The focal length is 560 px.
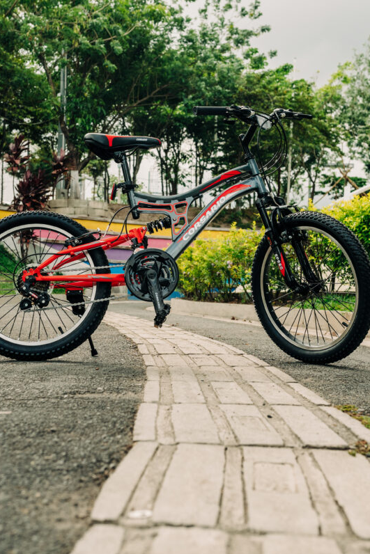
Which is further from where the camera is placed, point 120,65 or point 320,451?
point 120,65

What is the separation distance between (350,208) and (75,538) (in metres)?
6.82

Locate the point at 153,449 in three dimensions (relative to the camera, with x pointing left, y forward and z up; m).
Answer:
(0.10, 1.71, -0.53)

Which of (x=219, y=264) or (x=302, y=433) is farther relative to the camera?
(x=219, y=264)

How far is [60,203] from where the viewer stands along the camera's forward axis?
76.0ft

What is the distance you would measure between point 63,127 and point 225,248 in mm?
16256

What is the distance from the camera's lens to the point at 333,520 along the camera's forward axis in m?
1.30

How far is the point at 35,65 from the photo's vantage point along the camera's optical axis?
2481 cm

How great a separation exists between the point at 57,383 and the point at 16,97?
2434 cm

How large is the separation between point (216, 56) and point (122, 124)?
20.7ft

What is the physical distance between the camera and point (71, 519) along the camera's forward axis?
1275 mm

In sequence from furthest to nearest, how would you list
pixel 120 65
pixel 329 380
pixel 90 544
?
pixel 120 65, pixel 329 380, pixel 90 544

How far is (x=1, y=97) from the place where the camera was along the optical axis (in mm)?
23964

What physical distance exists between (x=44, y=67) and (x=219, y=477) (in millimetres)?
25002

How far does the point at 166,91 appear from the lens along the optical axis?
2596cm

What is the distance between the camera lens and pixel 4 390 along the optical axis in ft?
8.40

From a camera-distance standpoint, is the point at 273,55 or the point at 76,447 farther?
the point at 273,55

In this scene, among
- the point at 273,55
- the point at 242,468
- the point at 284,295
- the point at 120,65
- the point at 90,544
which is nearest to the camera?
the point at 90,544

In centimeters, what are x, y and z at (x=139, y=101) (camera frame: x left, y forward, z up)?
(213, 2558, 813)

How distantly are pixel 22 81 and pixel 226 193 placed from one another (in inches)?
859

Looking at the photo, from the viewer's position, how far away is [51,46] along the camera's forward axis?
802 inches

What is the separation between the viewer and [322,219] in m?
3.50

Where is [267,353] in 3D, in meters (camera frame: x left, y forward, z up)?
(-0.60, 4.10, -0.55)
